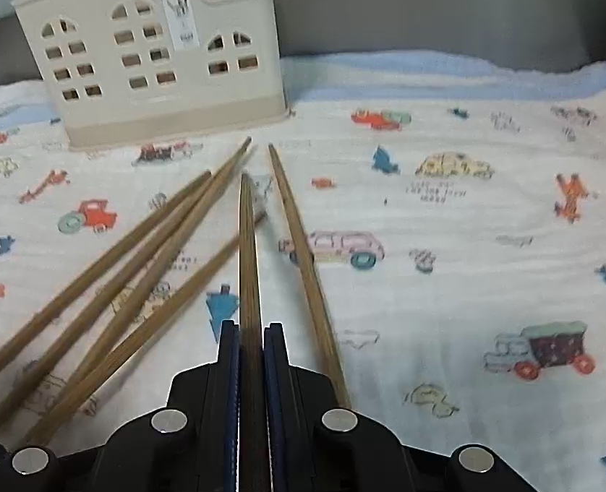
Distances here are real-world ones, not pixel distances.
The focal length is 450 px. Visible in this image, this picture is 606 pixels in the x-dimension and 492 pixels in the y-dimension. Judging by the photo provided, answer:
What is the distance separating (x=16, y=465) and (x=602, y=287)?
25.9cm

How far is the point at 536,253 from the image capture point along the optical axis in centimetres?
22.7

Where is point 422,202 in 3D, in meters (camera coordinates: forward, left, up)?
(0.262, -0.073, 0.025)

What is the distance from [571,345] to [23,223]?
0.351 m

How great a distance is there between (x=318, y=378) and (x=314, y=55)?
37.4cm

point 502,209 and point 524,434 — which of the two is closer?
point 524,434

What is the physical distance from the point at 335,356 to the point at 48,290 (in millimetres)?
170

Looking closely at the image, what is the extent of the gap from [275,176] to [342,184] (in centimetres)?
4.5

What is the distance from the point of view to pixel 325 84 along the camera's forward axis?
381 millimetres

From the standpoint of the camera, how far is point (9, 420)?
0.171 m

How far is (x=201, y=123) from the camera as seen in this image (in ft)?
1.090

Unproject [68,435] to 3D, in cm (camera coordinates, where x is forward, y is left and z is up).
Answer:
(16.7, 10.2, -8.7)

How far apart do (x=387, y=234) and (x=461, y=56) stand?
263 millimetres

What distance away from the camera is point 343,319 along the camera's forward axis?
0.686ft

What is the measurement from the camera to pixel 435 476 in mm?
75

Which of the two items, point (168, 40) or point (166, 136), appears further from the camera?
point (166, 136)

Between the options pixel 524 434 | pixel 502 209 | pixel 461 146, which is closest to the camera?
pixel 524 434

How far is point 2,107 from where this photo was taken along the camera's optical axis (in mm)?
406

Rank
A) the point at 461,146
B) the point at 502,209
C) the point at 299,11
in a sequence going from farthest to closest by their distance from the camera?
the point at 299,11 > the point at 461,146 > the point at 502,209

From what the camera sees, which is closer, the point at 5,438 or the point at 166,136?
the point at 5,438

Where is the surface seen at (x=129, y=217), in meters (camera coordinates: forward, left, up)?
(0.273, 0.112, 0.018)

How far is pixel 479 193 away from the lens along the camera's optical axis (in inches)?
10.37

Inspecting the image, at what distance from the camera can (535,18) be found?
364 mm
